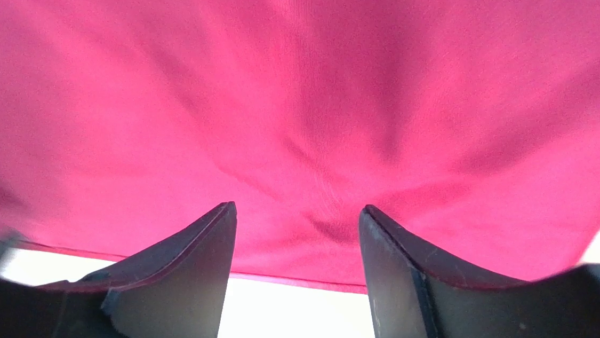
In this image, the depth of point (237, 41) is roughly 16 cm.
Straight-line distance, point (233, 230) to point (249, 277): 10 cm.
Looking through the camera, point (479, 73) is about 15 cm away.
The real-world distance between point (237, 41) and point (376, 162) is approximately 9 cm.
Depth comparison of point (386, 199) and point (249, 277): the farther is point (249, 277).
